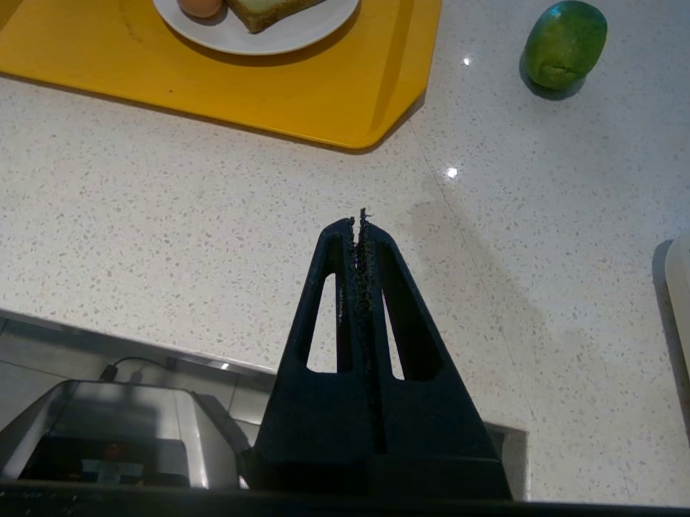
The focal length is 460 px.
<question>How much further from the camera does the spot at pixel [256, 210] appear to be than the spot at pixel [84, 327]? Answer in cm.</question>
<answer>4.9</answer>
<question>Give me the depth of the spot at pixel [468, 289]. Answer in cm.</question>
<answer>35.5</answer>
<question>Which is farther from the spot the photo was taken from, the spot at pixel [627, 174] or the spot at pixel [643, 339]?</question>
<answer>spot at pixel [627, 174]</answer>
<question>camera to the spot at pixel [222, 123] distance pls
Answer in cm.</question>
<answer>38.9</answer>
